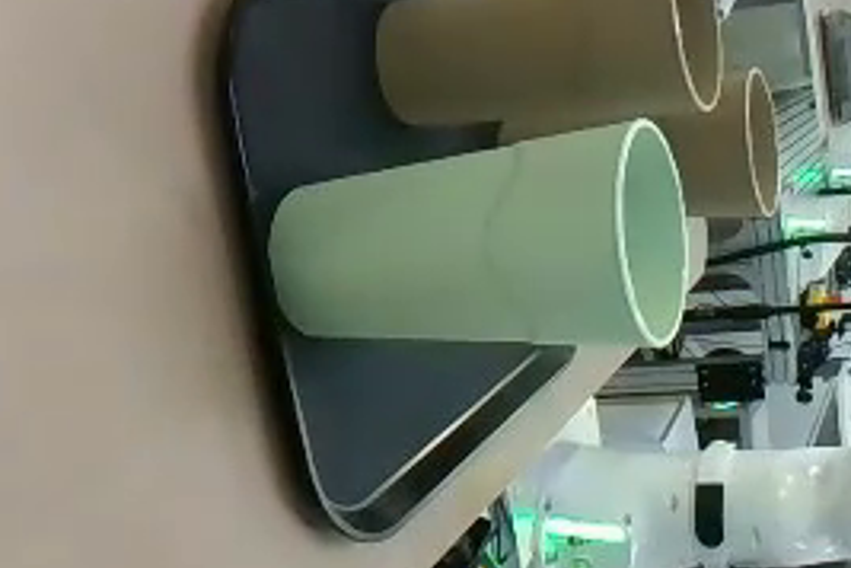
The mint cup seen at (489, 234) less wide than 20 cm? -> Yes
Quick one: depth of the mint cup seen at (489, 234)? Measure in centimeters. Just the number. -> 42.0
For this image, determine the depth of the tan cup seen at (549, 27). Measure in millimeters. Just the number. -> 515
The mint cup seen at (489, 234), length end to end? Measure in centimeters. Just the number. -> 17.3
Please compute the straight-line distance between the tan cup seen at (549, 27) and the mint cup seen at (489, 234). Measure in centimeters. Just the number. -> 13.8
